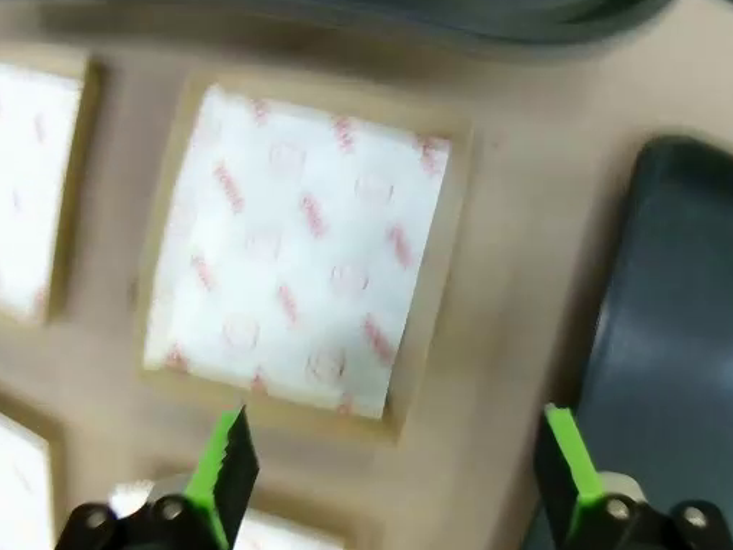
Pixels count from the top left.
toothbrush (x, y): Not found
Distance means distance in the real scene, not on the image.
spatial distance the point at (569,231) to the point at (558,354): 6.2cm
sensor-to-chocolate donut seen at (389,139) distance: No chocolate donut in view
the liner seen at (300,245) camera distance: 25.1cm
